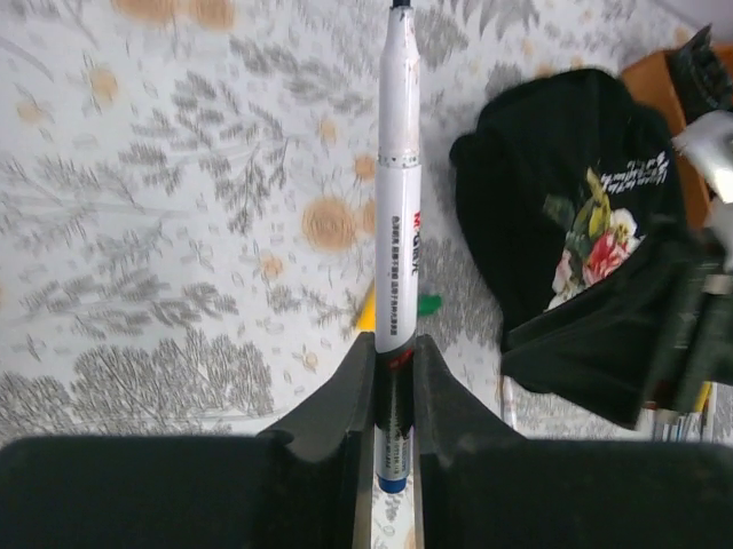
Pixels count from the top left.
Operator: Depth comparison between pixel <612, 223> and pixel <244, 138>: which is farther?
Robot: pixel <612, 223>
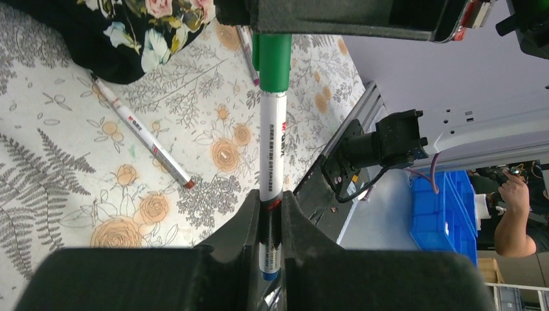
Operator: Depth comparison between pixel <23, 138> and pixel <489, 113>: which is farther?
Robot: pixel <489, 113>
